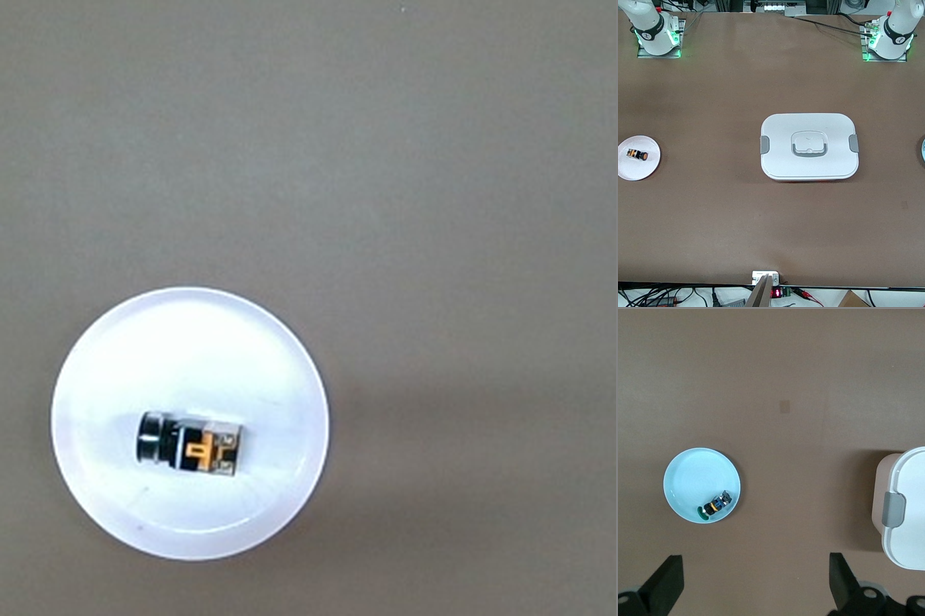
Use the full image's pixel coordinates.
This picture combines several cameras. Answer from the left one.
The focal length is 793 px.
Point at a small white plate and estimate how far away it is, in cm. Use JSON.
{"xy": [113, 513], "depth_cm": 54.9}
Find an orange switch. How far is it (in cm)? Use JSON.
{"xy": [192, 443], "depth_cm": 51.0}
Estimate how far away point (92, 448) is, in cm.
54.5
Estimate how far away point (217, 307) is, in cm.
52.2
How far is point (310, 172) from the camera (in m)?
0.514
